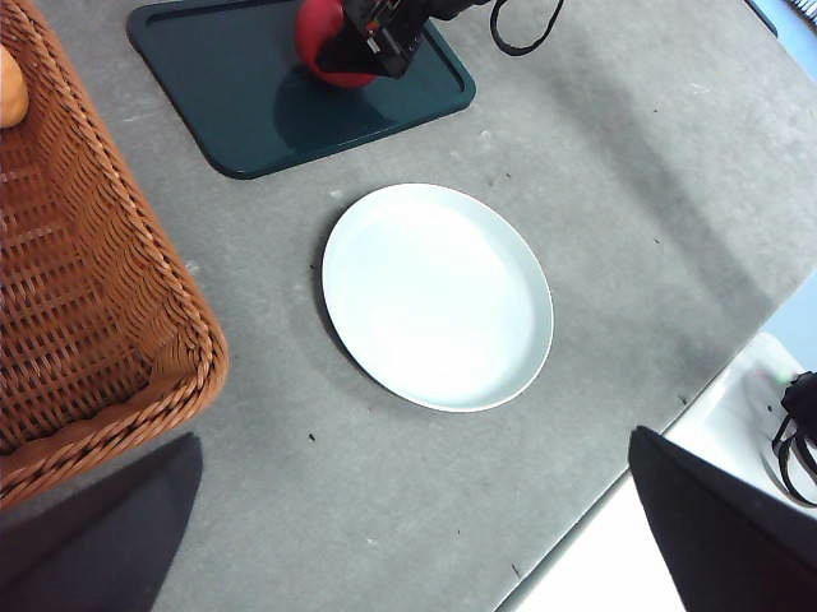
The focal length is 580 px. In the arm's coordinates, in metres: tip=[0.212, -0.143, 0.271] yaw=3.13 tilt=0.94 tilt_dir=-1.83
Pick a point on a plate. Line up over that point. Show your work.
Plate: at (438, 293)
Going straight down, the gripper lands at: (280, 577)
Error right in the picture ~ 0.096 m
Error up in the picture ~ 0.201 m
Picture right, in the arm's axes = (cos(yaw), sin(yaw)) = (cos(3.13), sin(3.13)) = (-1.000, 0.012)
Picture up, in the arm's axes = (-sin(yaw), cos(yaw)) = (-0.012, -1.000)
Move = error right * picture right + error up * picture up = 0.096 * (-1.000, 0.012) + 0.201 * (-0.012, -1.000) = (-0.098, -0.200) m
Target = tip + move = (0.212, -0.143) + (-0.098, -0.200) = (0.114, -0.343) m
Length of the move = sqrt((-0.098)**2 + (-0.200)**2) = 0.223 m
Lined up already (within 0.02 m)? 0.223 >= 0.02, so no
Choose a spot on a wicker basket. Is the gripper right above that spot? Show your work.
Wicker basket: at (115, 347)
Going straight down, the gripper lands at: (280, 577)
Error right in the picture ~ -0.111 m
Error up in the picture ~ 0.119 m
Picture right, in the arm's axes = (cos(yaw), sin(yaw)) = (cos(3.13), sin(3.13)) = (-1.000, 0.012)
Picture up, in the arm's axes = (-sin(yaw), cos(yaw)) = (-0.012, -1.000)
Move = error right * picture right + error up * picture up = -0.111 * (-1.000, 0.012) + 0.119 * (-0.012, -1.000) = (0.110, -0.120) m
Target = tip + move = (0.212, -0.143) + (0.110, -0.120) = (0.322, -0.263) m
Length of the move = sqrt(0.110**2 + (-0.120)**2) = 0.163 m
Lined up (within 0.02 m)? 0.163 >= 0.02, so no
